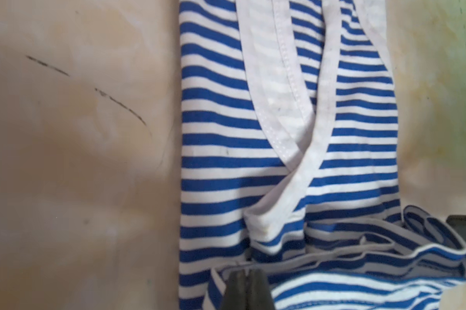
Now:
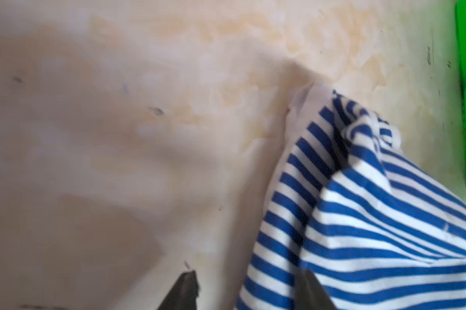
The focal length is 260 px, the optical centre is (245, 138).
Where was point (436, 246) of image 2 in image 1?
moved
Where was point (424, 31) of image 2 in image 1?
out of view
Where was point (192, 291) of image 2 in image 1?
on the gripper
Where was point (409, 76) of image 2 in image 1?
out of view
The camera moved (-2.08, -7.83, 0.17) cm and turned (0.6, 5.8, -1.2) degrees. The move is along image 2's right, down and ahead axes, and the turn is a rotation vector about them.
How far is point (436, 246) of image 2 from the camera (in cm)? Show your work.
Same point in image 1: it moved, so can't triangulate
Depth by eye ≈ 14.0 cm
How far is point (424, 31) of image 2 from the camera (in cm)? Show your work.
Same point in image 1: out of view, so can't triangulate
Depth by eye ≈ 31.9 cm
